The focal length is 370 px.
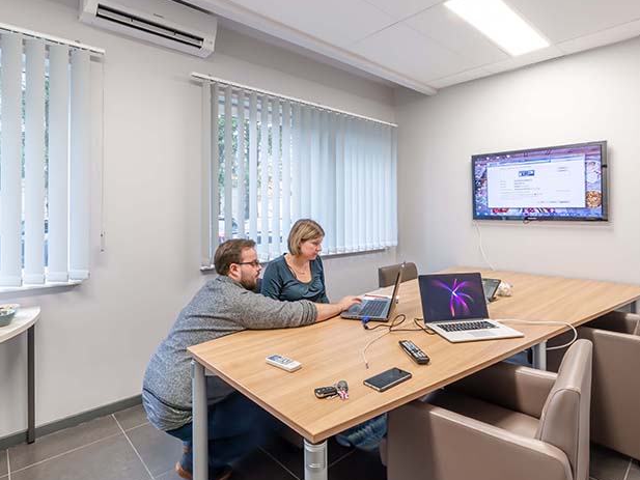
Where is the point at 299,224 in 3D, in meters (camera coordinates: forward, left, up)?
(2.46, 0.14, 0.11)

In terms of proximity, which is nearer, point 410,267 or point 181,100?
point 181,100

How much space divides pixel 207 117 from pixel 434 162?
2572mm

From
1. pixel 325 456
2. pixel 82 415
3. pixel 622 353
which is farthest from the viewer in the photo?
pixel 82 415

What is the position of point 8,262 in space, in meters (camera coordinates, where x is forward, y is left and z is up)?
(2.08, 1.76, -0.12)

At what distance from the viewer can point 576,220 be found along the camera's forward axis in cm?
321

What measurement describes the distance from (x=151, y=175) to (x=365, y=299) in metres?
1.73

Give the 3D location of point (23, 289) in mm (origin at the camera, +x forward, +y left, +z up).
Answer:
(2143, 1724, -284)

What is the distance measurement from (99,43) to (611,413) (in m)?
3.71

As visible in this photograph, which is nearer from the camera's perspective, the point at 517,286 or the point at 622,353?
the point at 622,353

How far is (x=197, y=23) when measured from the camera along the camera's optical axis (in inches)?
101

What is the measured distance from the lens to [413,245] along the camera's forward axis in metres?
4.45

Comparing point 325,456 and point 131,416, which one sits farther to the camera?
point 131,416

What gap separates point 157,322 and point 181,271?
402 mm

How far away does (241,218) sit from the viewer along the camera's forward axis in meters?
2.99

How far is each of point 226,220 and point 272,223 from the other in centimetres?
44

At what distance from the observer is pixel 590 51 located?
10.1 feet

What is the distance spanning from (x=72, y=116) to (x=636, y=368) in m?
3.44

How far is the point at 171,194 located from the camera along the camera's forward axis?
270 cm

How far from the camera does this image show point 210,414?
1.70 meters

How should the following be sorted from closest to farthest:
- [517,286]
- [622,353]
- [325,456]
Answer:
[325,456] → [622,353] → [517,286]

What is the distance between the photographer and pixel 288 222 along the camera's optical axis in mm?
3320

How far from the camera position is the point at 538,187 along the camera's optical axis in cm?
339
